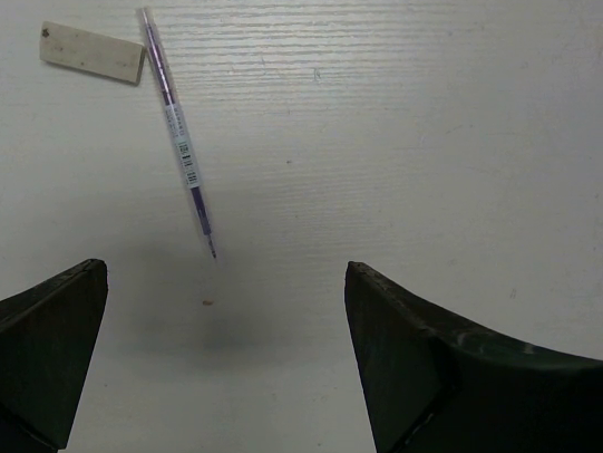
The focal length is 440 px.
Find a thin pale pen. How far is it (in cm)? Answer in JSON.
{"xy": [178, 140], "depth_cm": 24.8}
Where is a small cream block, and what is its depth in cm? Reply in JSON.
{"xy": [93, 52], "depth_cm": 23.4}
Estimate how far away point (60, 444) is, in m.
0.114
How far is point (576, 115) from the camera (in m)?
0.260
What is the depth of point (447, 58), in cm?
25.0
